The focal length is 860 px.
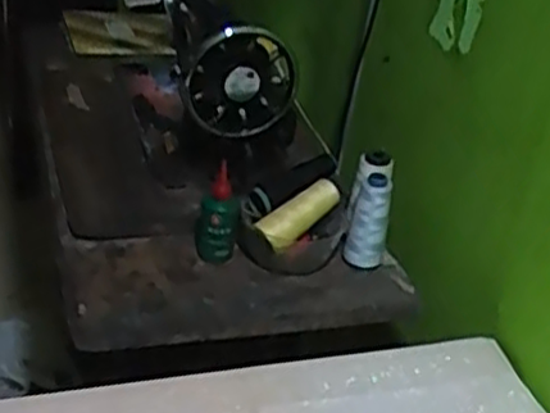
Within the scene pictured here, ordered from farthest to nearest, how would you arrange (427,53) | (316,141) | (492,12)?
(316,141) > (427,53) > (492,12)

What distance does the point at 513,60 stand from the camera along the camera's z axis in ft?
3.00

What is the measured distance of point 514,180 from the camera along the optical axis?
2.999 ft

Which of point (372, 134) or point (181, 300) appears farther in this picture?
point (372, 134)

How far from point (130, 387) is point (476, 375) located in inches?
13.44

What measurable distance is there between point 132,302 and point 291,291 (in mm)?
178

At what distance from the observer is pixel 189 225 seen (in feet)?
3.41

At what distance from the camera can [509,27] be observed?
91.7cm

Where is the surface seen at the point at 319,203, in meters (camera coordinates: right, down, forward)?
(0.053, -0.004, 1.026)

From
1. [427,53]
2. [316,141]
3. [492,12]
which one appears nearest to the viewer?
[492,12]

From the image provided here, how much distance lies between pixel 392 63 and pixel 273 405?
1.852ft

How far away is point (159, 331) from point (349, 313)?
0.708 feet

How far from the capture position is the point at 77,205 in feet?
3.53

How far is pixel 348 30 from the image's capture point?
1.35m

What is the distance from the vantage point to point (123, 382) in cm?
79.6

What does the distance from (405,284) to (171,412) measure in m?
0.36

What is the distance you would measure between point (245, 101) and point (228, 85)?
0.04 m

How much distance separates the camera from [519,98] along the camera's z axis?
0.90 meters

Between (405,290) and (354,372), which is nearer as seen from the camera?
(354,372)

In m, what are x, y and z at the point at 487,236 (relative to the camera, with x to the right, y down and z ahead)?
(0.235, 0.033, 0.958)

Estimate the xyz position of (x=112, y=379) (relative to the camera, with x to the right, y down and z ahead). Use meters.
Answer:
(-0.157, 0.166, 0.827)

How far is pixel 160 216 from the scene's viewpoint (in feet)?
3.54
